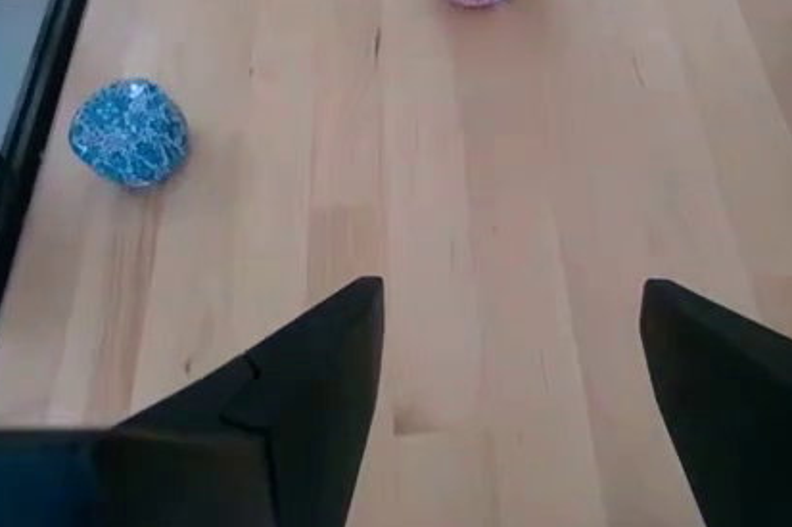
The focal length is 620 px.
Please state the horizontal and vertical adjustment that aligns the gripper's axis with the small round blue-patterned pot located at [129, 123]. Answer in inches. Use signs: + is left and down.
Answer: (+8.1, +1.2)
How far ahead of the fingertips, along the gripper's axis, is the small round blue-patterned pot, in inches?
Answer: 10.2
